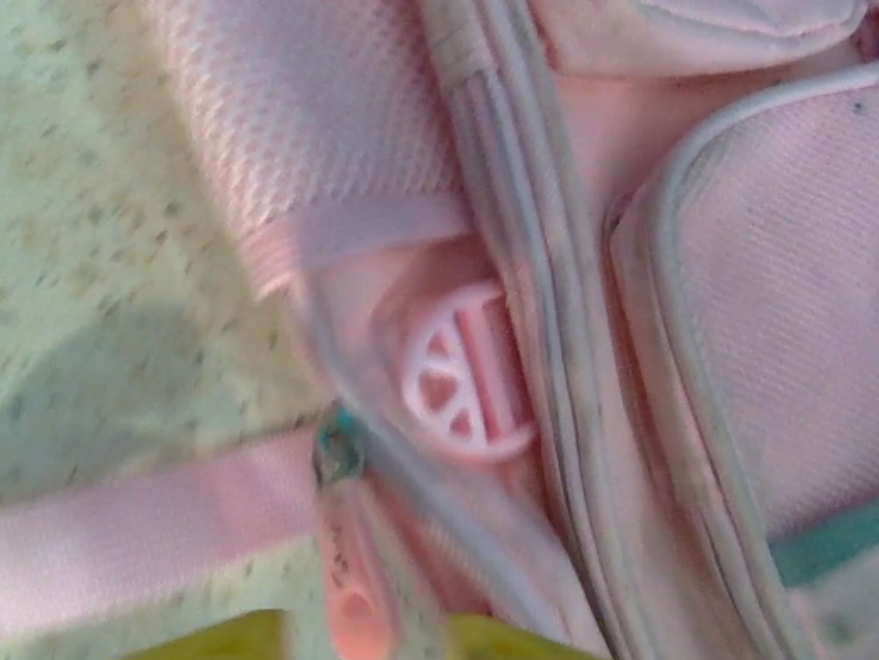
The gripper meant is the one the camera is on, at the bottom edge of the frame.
In the left-right direction, the pink strap near (33,543) is displaced from the claw by 69 millimeters left.
In the pointing direction, the distance still to close between the jaws and the pink strap near (33,543) is 41 millimeters.
